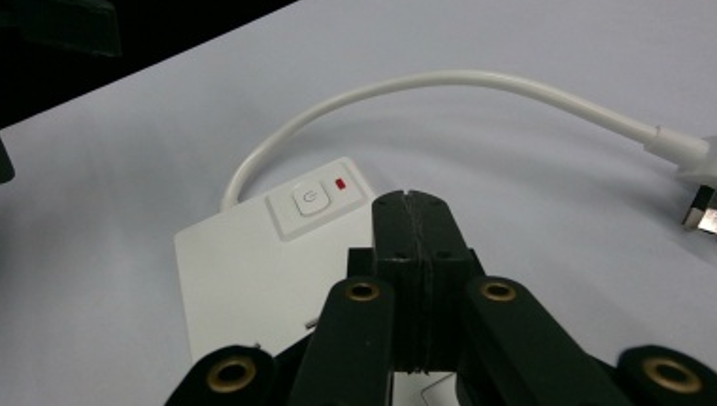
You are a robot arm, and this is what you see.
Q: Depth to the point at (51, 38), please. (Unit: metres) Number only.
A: 0.186
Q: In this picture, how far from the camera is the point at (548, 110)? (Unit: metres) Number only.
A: 0.215
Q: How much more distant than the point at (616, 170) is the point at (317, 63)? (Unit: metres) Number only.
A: 0.113
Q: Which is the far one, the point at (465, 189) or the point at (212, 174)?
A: point at (212, 174)
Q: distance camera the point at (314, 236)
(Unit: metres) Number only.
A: 0.160
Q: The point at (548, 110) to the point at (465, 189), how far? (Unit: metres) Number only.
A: 0.071
